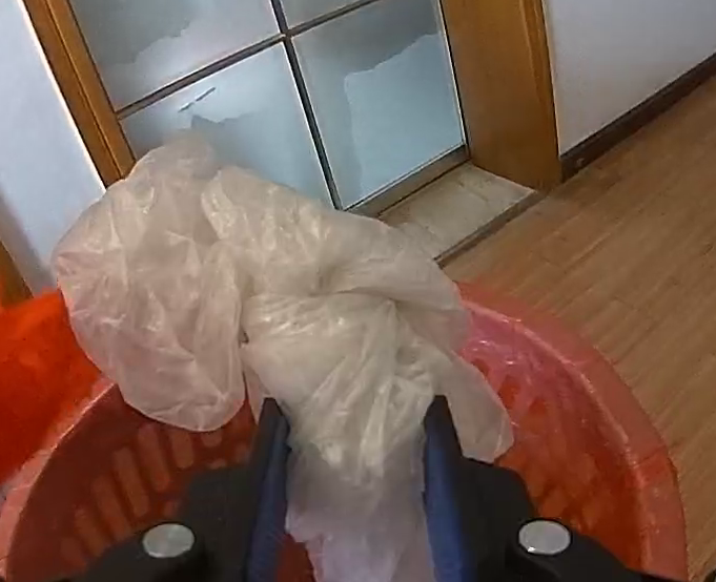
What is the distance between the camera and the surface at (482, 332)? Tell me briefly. 29 centimetres from the camera.
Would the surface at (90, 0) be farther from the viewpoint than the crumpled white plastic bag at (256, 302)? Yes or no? yes
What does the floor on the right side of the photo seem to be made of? It seems to be made of wood or wood-look planks.
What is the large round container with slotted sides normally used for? Holding laundry or other items
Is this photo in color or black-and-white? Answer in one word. Color
